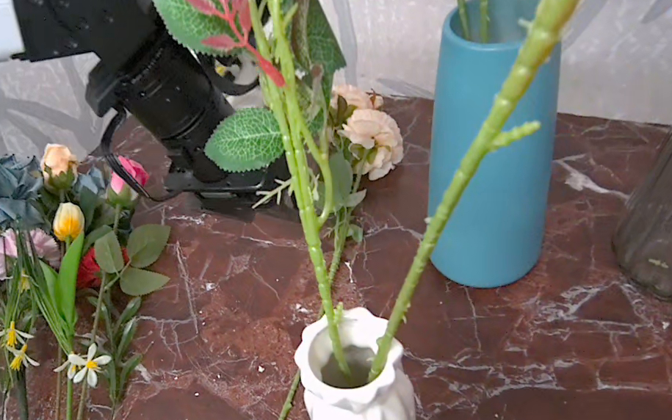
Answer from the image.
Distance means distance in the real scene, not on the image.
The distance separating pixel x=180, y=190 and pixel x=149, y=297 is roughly 7.5 inches.
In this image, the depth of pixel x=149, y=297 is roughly 21.0 inches.
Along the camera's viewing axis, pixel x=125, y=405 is 17.4 inches out.
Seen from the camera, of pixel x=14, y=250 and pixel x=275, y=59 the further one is pixel x=14, y=250.
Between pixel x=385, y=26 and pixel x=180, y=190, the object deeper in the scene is pixel x=385, y=26.
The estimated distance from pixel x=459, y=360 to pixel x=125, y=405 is 12.3 inches.
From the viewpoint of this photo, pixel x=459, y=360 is 17.0 inches away.
